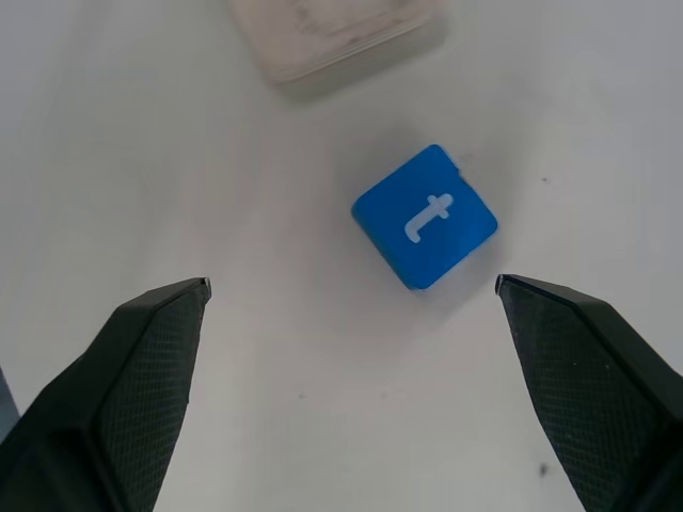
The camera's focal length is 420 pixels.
How far does the camera sit from the surface at column 130, row 347? Reply in plain English.
Answer:
Depth: 65 millimetres.
Tell me if the surface at column 259, row 229 is beyond 80 millimetres from the camera.
Answer:
Yes.
How far back from the lens is the surface at column 498, row 255? Reply in plain English.
Answer:
I'd say 126 millimetres.
